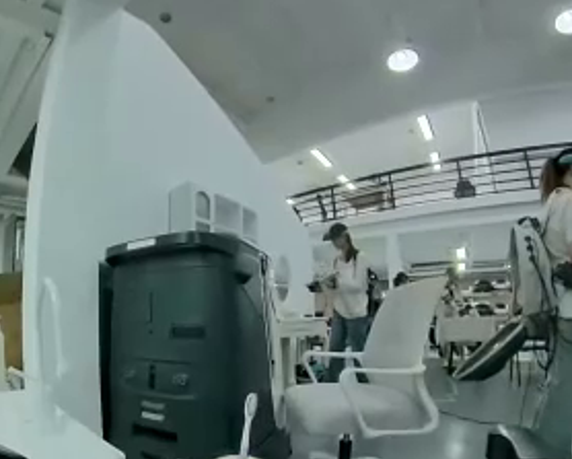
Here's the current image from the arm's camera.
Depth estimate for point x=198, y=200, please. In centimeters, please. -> 246.9
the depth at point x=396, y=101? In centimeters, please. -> 607.8
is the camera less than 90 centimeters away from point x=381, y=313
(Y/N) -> N
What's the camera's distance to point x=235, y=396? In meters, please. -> 0.867
